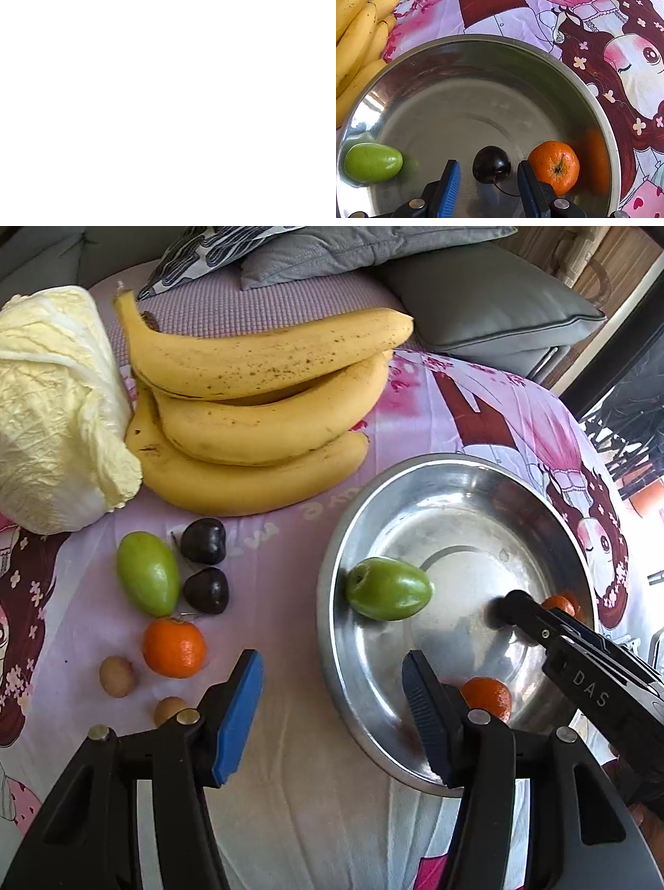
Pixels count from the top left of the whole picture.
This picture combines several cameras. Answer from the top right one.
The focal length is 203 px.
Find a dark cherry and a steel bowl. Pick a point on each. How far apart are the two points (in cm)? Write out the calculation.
Dark cherry: pixel (492, 163), depth ≈ 13.3 cm
Steel bowl: pixel (449, 51), depth ≈ 17.2 cm
Gap in the image plane ≈ 9.6 cm
Depth gap = 17.2 - 13.3 = 3.9 cm
Straight-line distance = sqrt(gap in the image plane^2 + depth gap^2) = sqrt(9.6^2 + 3.9^2) = 10.4 cm
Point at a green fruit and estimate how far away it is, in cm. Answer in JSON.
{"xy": [373, 163], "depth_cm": 14.6}
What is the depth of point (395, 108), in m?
0.189
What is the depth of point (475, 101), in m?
0.179
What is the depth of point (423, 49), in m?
0.171
